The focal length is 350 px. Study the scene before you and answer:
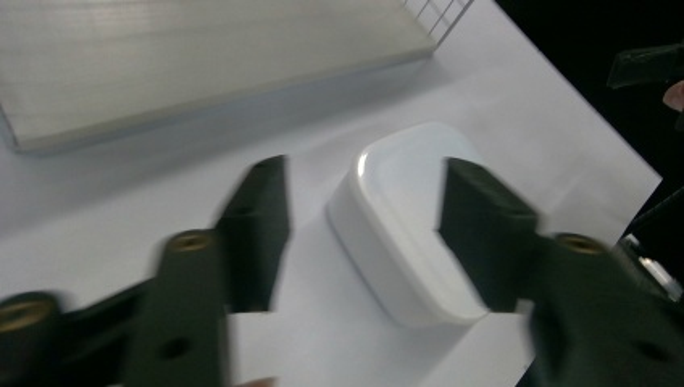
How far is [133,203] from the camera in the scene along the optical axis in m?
0.212

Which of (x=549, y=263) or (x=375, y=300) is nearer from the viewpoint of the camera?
(x=549, y=263)

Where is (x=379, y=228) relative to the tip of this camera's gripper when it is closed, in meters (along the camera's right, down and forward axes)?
(0.017, 0.024, 0.095)

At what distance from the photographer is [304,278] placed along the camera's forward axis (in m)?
0.233

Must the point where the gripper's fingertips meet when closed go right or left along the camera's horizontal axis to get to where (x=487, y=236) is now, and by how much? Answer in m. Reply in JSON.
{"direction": "right", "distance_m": 0.031}

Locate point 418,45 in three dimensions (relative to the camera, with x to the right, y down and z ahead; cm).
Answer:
(8.6, -16.7, 39.3)

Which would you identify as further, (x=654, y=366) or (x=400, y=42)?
(x=400, y=42)

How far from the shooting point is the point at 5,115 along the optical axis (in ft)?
0.647

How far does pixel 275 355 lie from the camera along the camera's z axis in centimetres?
20.4

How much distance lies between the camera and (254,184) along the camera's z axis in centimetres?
9.0

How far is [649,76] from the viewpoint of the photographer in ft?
0.821

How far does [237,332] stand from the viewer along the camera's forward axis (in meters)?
0.203

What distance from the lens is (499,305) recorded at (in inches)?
3.28

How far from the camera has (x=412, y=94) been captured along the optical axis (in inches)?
14.59

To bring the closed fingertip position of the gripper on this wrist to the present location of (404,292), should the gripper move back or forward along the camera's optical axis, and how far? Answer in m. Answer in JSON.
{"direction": "forward", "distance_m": 0.105}

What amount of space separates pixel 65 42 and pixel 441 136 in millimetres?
261

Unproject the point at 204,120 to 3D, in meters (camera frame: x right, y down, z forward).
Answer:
(-0.102, -0.055, 0.259)

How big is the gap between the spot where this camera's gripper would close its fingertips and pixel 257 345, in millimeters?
144

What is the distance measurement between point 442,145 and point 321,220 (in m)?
0.102

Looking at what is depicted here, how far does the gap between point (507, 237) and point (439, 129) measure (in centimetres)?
18.8

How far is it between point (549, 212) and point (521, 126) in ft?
0.380

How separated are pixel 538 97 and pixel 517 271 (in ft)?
1.562

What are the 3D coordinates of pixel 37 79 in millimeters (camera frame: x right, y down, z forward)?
(-185, -69, 211)

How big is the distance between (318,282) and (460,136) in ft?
0.487

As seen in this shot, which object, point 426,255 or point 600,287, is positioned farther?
point 426,255

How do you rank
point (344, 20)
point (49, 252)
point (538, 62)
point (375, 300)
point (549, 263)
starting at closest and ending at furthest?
point (549, 263)
point (49, 252)
point (375, 300)
point (344, 20)
point (538, 62)

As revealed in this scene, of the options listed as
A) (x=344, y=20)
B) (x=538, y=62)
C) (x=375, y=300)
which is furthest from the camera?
(x=538, y=62)
